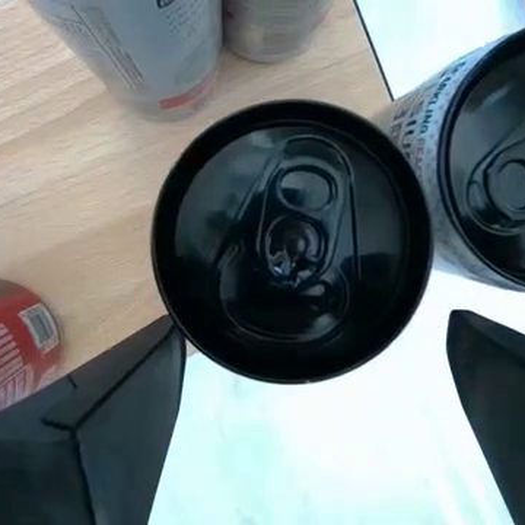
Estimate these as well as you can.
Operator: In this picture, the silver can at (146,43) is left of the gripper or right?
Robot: left
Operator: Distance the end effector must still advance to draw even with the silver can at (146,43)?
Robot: 1.8 in
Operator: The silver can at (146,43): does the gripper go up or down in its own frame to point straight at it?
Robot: up
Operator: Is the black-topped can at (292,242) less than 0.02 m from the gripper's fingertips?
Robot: no
